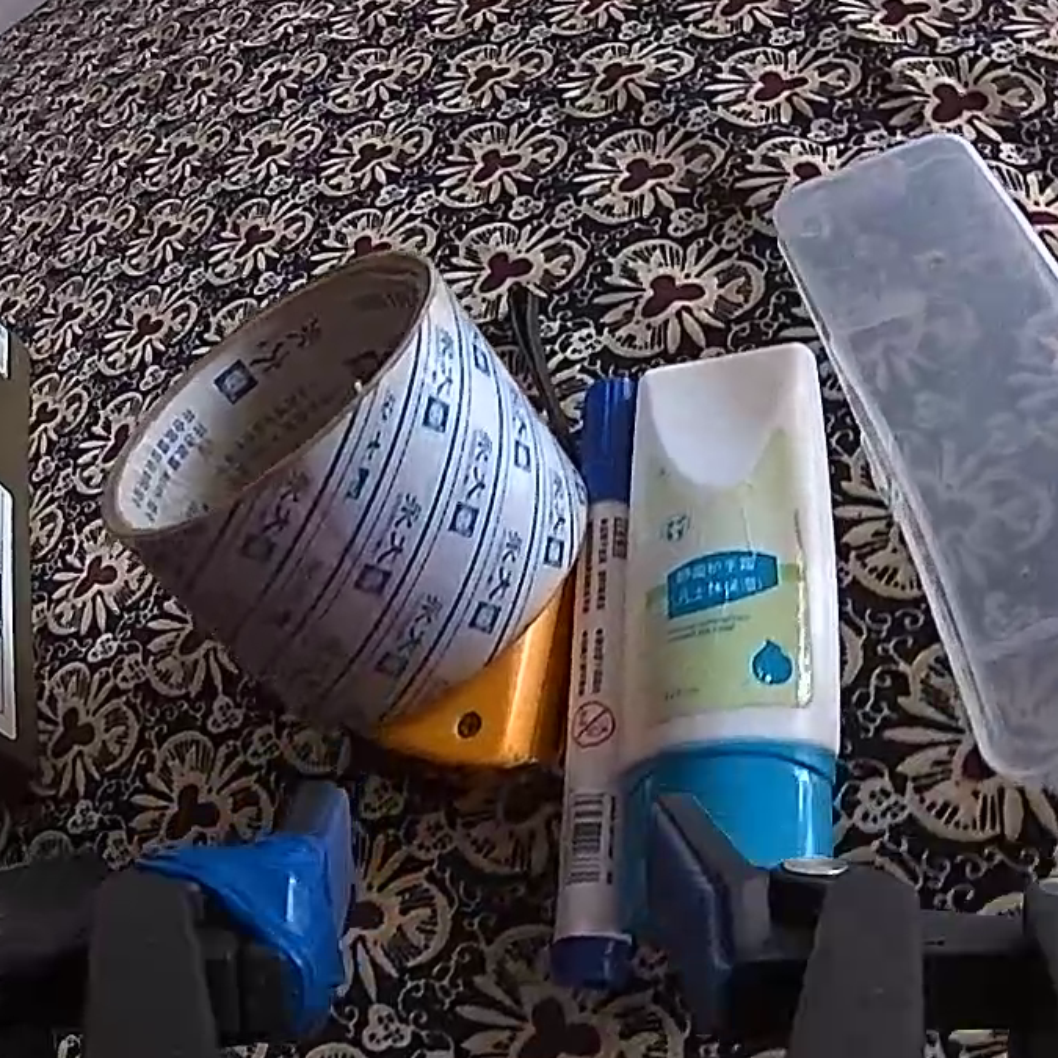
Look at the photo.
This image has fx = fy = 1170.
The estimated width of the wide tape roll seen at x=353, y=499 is 75 millimetres.
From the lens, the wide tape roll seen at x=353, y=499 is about 202 millimetres away.
